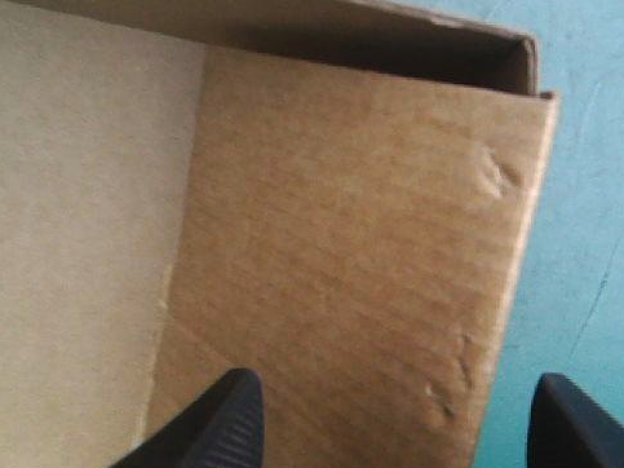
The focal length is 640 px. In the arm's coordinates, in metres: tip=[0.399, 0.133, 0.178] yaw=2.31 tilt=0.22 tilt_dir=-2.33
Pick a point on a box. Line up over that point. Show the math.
Box: at (312, 243)
Going straight down, the gripper lands at: (397, 416)
Offset right in the picture ≈ -0.018 m
Offset up in the picture ≈ 0.030 m
Picture right, in the arm's axes = (cos(yaw), sin(yaw)) = (cos(2.31), sin(2.31)) = (-0.674, 0.739)
Picture up, in the arm's axes = (-sin(yaw), cos(yaw)) = (-0.739, -0.674)
Move = offset right * picture right + offset up * picture up = -0.018 * (-0.674, 0.739) + 0.030 * (-0.739, -0.674) = (-0.010, -0.034) m
Goal = tip + move = (0.399, 0.133) + (-0.010, -0.034) = (0.389, 0.099) m
Distance to move = sqrt((-0.010)^2 + (-0.034)^2) = 0.035 m
Lined up to begin with (within 0.02 m)? 0.035 >= 0.02, so no
